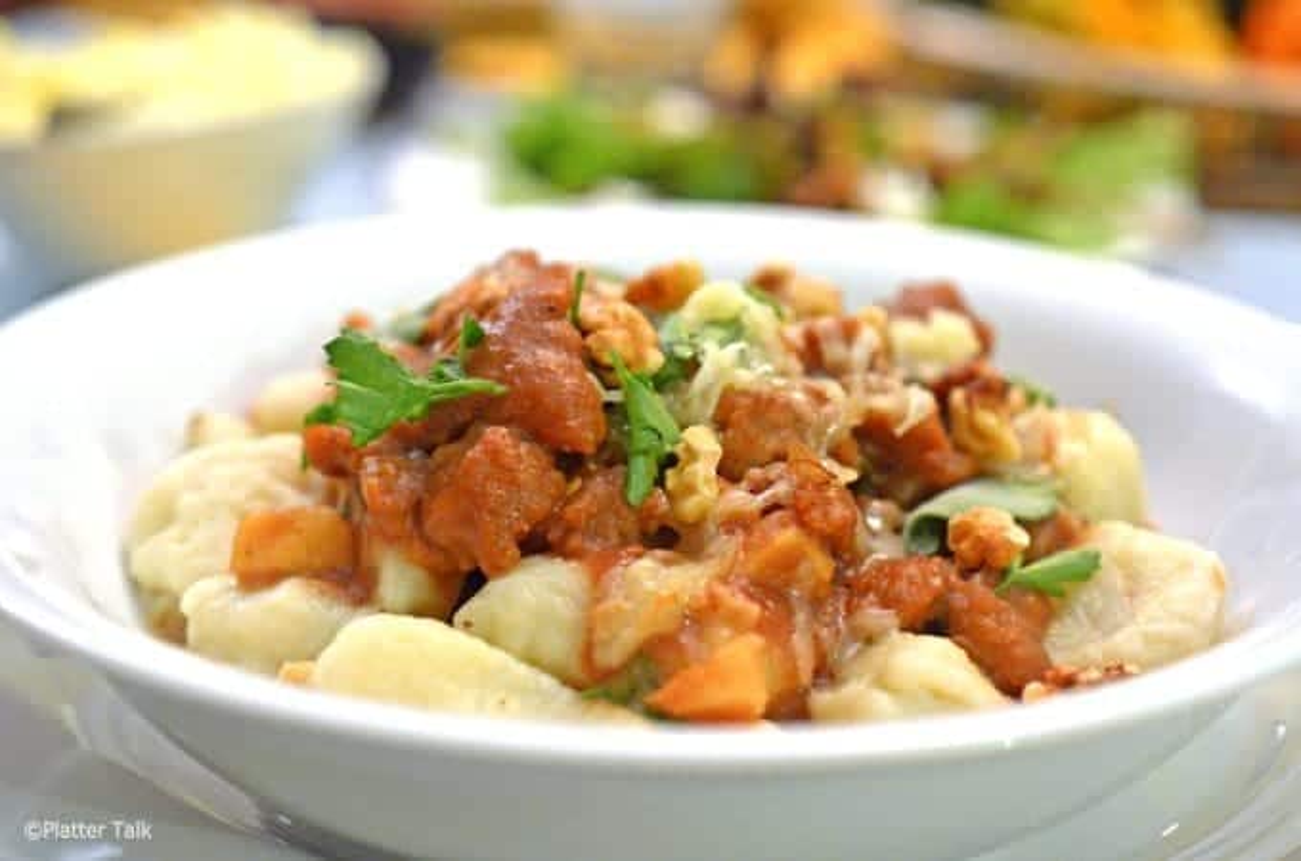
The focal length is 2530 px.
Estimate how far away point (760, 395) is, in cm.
36.4
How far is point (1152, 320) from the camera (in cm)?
42.8
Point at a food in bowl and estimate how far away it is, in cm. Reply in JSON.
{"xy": [670, 513], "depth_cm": 35.3}
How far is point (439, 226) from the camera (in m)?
0.47
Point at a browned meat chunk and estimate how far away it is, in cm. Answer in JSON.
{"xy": [540, 366], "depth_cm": 35.7}
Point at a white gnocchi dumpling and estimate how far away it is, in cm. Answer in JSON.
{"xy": [444, 672], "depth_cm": 32.8}
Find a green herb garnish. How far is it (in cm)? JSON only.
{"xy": [389, 387], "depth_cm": 36.0}
